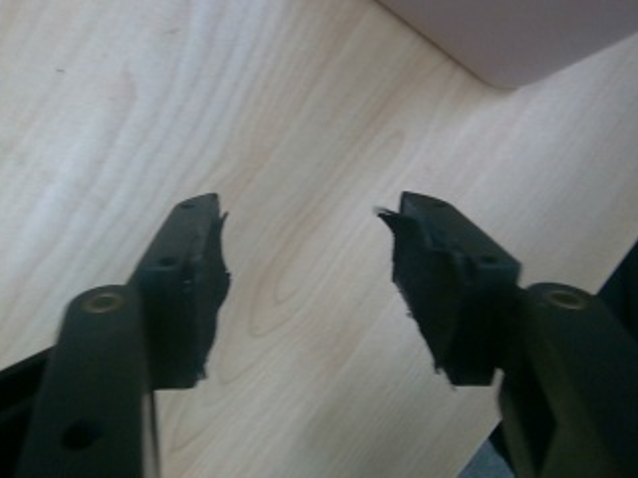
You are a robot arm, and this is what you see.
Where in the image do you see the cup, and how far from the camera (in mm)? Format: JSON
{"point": null, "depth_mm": null}

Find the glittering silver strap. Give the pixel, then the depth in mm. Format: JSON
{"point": null, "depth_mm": null}

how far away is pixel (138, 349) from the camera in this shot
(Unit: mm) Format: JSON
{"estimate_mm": 62}

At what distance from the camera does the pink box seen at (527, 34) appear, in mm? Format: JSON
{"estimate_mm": 180}

